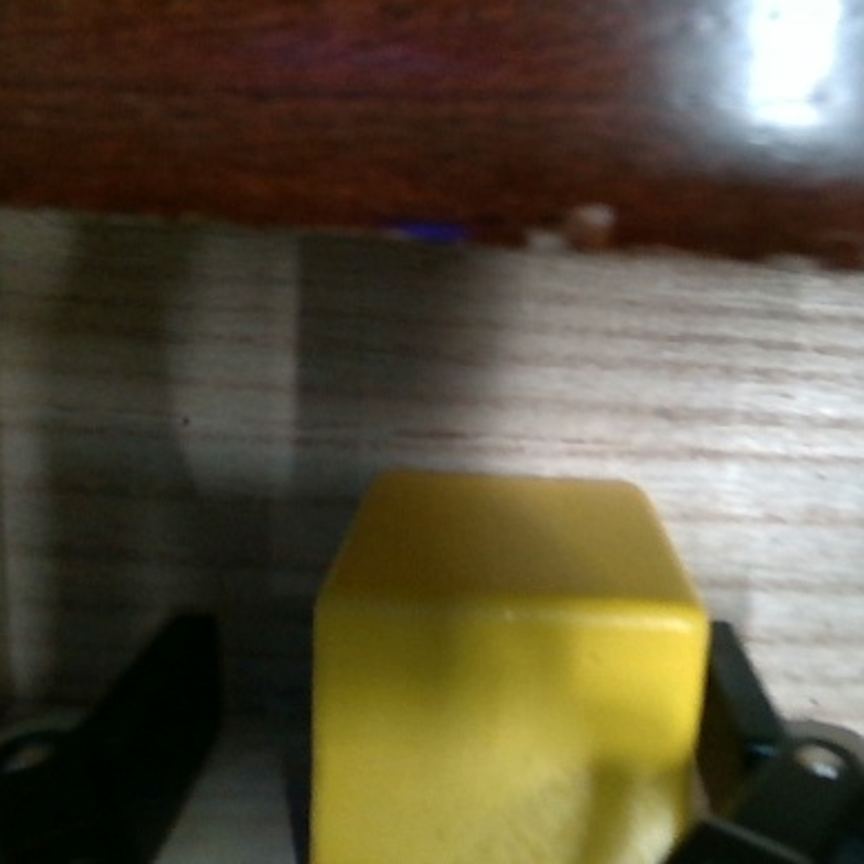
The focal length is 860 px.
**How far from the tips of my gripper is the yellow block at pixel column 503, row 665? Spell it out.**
six centimetres

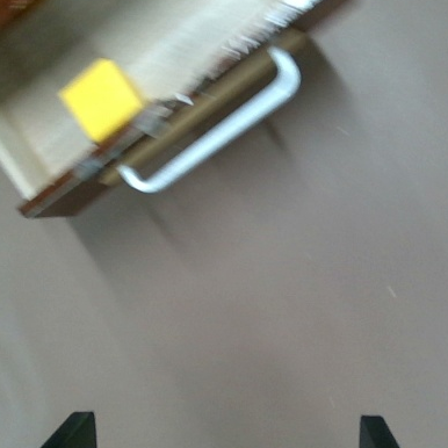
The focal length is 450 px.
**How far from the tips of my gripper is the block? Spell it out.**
thirty centimetres

